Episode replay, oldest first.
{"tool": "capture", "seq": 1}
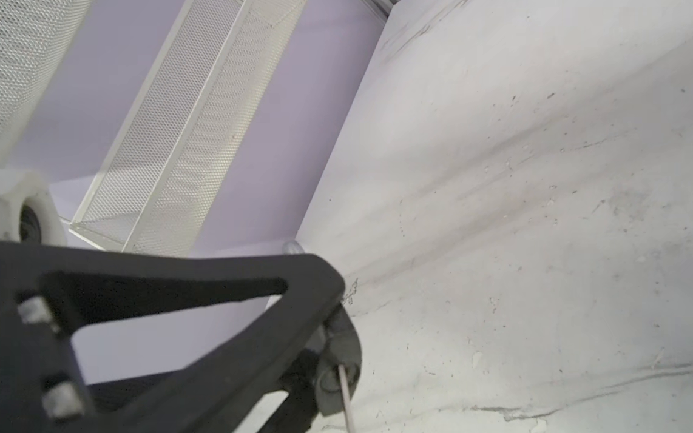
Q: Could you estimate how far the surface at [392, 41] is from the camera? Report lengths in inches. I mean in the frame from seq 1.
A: Around 23.2 in.
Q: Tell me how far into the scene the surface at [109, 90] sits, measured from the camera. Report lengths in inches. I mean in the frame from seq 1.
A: Around 19.1 in.
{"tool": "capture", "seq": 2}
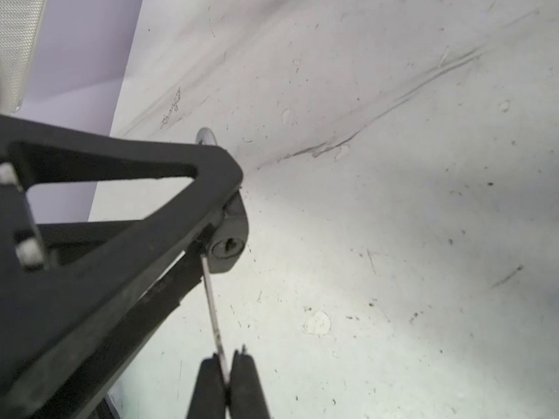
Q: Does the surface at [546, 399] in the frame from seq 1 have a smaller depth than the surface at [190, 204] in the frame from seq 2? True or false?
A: False.
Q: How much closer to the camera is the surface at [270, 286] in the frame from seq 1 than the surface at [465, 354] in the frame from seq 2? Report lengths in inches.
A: 2.3 in.
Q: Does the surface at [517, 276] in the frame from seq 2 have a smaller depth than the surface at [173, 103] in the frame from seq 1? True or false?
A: True.
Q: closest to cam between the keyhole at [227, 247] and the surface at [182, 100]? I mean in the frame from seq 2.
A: The keyhole at [227, 247].
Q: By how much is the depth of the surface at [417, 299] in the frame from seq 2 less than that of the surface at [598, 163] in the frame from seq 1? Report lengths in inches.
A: 3.0 in.
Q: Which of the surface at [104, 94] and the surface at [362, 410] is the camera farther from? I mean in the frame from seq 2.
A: The surface at [104, 94].
